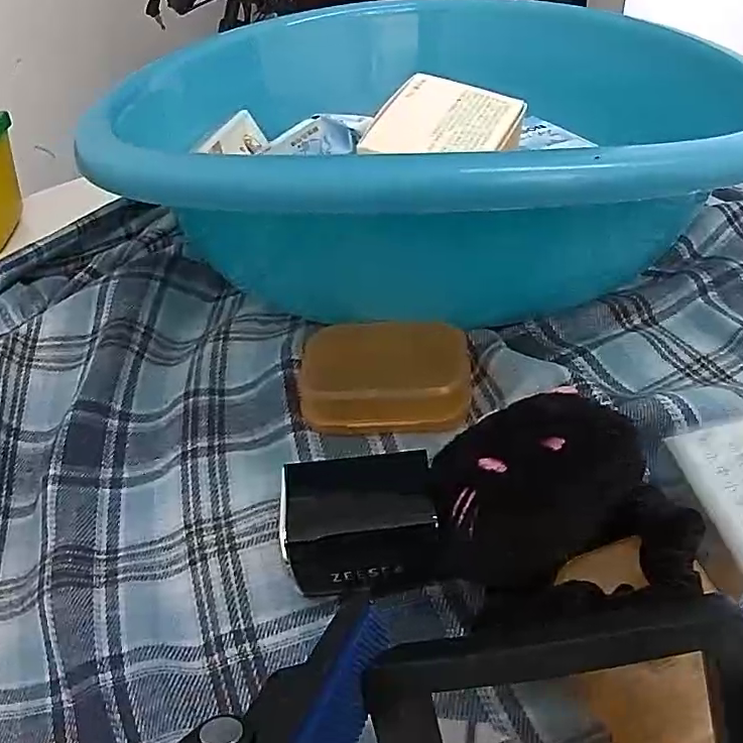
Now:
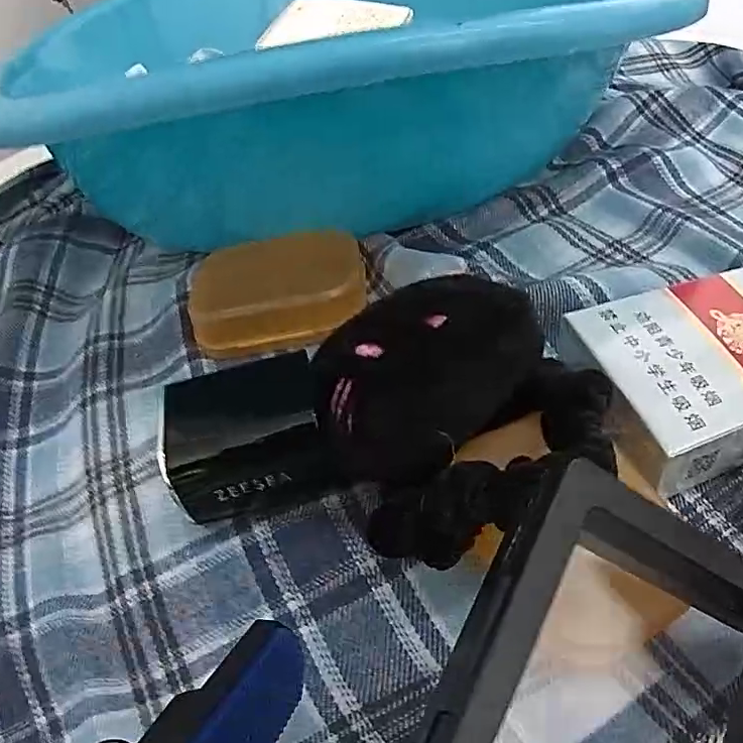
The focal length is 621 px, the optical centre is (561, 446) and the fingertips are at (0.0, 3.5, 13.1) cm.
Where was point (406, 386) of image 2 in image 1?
[523, 505]
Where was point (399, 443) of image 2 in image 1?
[511, 554]
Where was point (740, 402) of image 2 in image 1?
out of view
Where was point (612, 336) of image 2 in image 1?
[705, 464]
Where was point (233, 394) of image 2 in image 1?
[353, 485]
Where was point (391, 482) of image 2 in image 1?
[496, 587]
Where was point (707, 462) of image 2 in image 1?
out of view
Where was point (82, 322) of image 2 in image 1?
[180, 369]
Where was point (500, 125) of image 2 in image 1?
[613, 245]
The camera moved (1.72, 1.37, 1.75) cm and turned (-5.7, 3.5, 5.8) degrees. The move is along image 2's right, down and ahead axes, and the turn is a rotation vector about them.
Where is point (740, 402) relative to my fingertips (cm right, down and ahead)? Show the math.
Same point in image 1: out of view, so can't triangulate
Depth ≈ 15.8 cm
Right of the camera ≈ 4.7 cm
Down from the camera ≈ -1.2 cm
Offset = (right, down, depth) - fingertips = (4.7, -1.2, 15.8) - (0.0, 3.5, 13.1) = (4.7, -4.7, 2.7) cm
Would closing now pinch that exact spot? no
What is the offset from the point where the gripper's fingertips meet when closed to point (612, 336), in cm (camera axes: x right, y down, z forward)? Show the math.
Same point in image 1: (705, 464)
Lens distortion: small
With the camera's turn undone = (705, 464) rotated by (5.7, -3.5, -5.8) degrees = (664, 390)
Shift in y = 390 - 336 = 54 px
Pixels from centre = 390 - 446 = -56 px
Depth = (focal length × move down - pixels from centre × move ahead) / shift = (621 × 1.37 - (-56) × 1.75) / 54 = (850.77 - (-98)) / 54 = 948.77 / 54 = 17.6 cm
Right of the camera = (x - centre x) × depth / focal length = (612 - 561) × 17.6 / 621 = 1.4 cm
Down from the camera = (y - centre y) × depth / focal length = (336 - 446) × 17.6 / 621 = -3.1 cm
Offset = (right, down, depth) - fingertips = (1.4, -3.1, 17.6) - (0.0, 3.5, 13.1) = (1.4, -6.6, 4.5) cm
Would closing now pinch that exact spot? no
